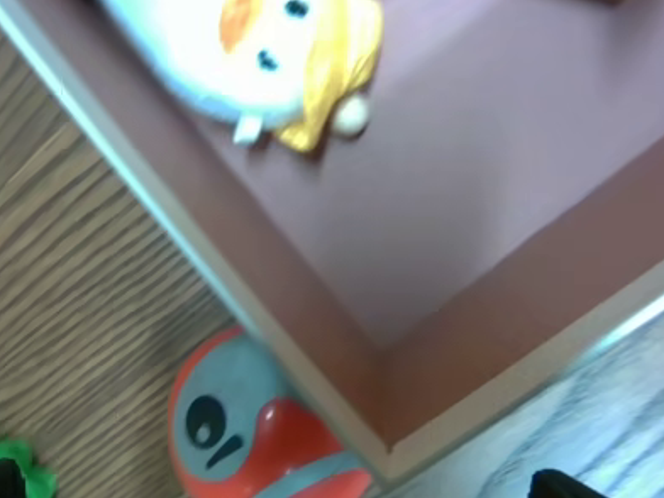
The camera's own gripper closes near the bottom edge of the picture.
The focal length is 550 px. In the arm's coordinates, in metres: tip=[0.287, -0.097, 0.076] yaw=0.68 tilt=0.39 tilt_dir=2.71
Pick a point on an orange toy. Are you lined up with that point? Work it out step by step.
Orange toy: at (270, 475)
Spot straight below the gripper: (297, 430)
Error right in the image ≈ -0.006 m
Error up in the image ≈ -0.011 m
Image right, in the arm's axes = (cos(yaw), sin(yaw)) = (cos(0.68), sin(0.68)) = (0.778, 0.629)
Image up, in the arm's axes = (-sin(yaw), cos(yaw)) = (-0.629, 0.778)
Move = error right · image right + error up · image up = -0.006 · (0.778, 0.629) + (-0.011) · (-0.629, 0.778) = (0.002, -0.012) m
Goal = tip + move = (0.287, -0.097) + (0.002, -0.012) = (0.289, -0.109) m
Length of the move = √(0.002² + (-0.012)²) = 0.012 m
Lined up (within 0.02 m)? 0.012 < 0.02, so yes
